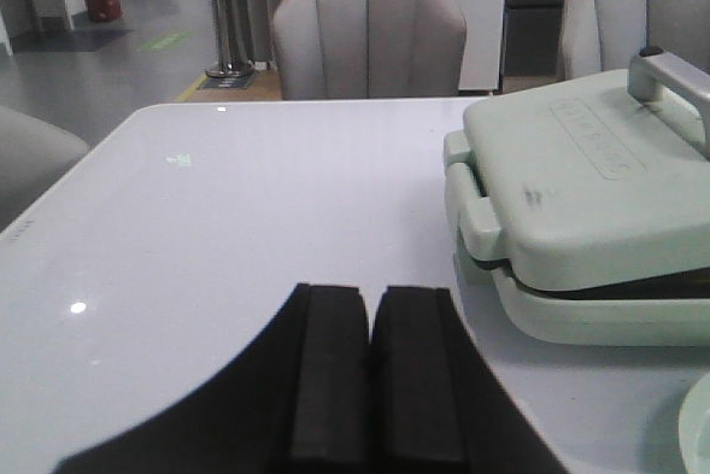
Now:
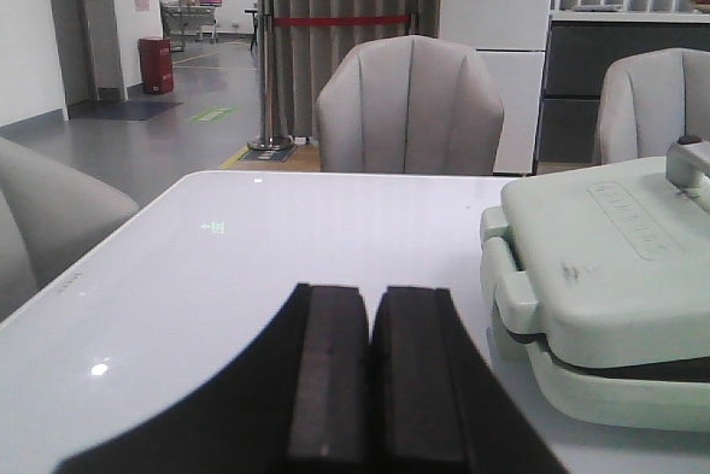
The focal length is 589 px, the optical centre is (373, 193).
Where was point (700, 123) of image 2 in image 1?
[663, 32]
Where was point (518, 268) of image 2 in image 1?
[482, 194]
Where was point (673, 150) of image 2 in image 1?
[635, 62]
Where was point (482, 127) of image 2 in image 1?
[445, 43]
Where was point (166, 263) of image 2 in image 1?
[123, 206]
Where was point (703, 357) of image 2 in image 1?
[663, 274]
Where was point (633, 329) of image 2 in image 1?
[595, 252]
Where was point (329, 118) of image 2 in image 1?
[286, 41]
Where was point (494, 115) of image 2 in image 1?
[457, 30]
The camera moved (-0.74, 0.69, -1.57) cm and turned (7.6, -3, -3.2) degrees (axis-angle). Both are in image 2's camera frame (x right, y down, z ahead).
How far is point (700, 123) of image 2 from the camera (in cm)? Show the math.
In image 1: (663, 32)
Lens distortion: small
Corrected for the turn = (663, 32) rotated by (-7.6, 3, 3.2) degrees = (701, 127)
Disparity in y = 127 - 123 = 4 px, too small to triangulate
Depth: about 132.7 cm
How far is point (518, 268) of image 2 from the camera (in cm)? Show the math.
In image 1: (482, 194)
Lens distortion: small
Corrected for the turn = (482, 194) rotated by (-7.6, 3, 3.2) degrees = (513, 280)
Disparity in y = 280 - 268 = 12 px
Pixels from centre = 280 - 193 = 87 px
Depth = (focal length * move down - pixels from centre * move ahead) / disparity = (589 * 0.69 - 87 * (-1.57)) / 12 = (406.41 - (-136.59)) / 12 = 543 / 12 = 45.2 cm
